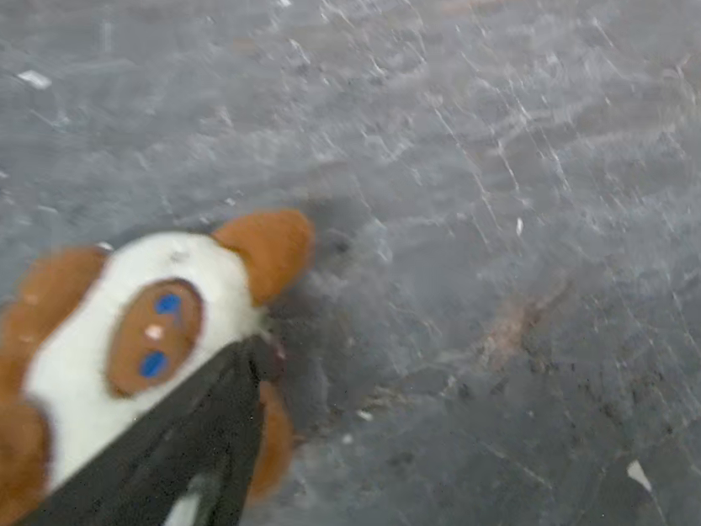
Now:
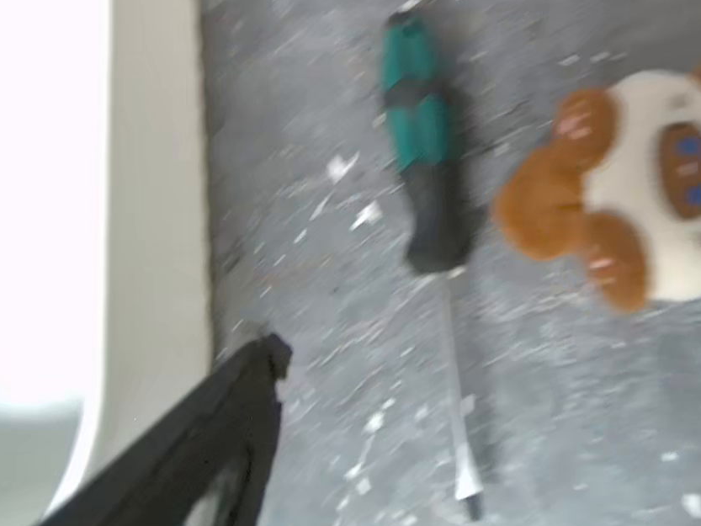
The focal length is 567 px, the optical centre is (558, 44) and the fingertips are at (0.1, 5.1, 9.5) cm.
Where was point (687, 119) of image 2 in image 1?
[176, 275]
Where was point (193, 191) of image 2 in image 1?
out of view
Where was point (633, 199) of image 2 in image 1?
[66, 378]
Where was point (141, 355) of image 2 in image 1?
out of view
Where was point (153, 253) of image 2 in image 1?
out of view
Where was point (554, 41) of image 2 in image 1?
[95, 224]
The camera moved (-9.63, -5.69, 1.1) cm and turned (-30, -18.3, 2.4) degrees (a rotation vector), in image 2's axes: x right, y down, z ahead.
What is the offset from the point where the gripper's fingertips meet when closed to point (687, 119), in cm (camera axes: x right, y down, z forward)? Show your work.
In image 1: (176, 275)
Lens distortion: small
Corrected for the turn = (176, 275) rotated by (30, 18.3, -2.4) degrees = (418, -36)
Disparity in x = 418 - 687 = -269 px
Pixels from centre = 418 - 558 = -140 px
Depth = (focal length * move right - pixels from centre * move ahead) / disparity = (567 * (-9.63) - (-140) * 1.1) / (-269) = (-5460.21 - (-154)) / (-269) = -5306.21 / (-269) = 19.7 cm
Right of the camera: about 4.5 cm
Down from the camera: about 2.4 cm
From the fingertips = (right, down, depth) - fingertips = (4.5, 2.4, 19.7) - (0.1, 5.1, 9.5) = (4.4, -2.7, 10.2) cm
Between the fingers? no
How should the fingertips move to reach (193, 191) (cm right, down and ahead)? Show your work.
In image 1: out of view, so can't triangulate
Depth: about 24.7 cm
Right of the camera: about -15.9 cm
Down from the camera: about 6.0 cm
From the fingertips = (right, down, depth) - fingertips = (-15.9, 6.0, 24.7) - (0.1, 5.1, 9.5) = (-16.0, 0.9, 15.2) cm
Between the fingers? no
